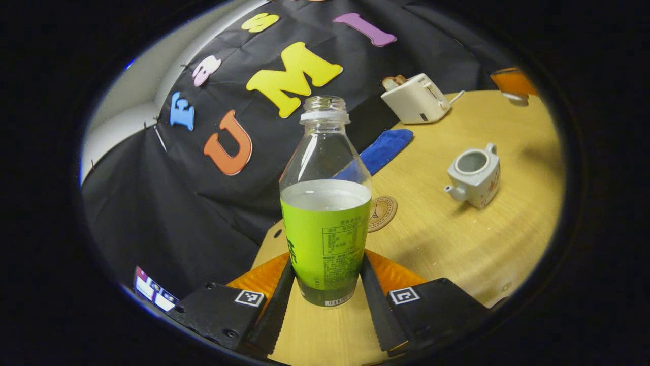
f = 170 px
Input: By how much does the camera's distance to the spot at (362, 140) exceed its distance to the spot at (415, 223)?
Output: by 37.8 cm
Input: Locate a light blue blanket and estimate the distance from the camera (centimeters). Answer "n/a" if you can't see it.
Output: n/a
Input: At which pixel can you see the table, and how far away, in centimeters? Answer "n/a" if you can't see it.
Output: (457, 238), 13.2 cm
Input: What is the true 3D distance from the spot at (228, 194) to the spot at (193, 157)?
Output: That's roughly 32.4 cm.
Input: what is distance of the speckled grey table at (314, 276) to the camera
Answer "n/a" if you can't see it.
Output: n/a
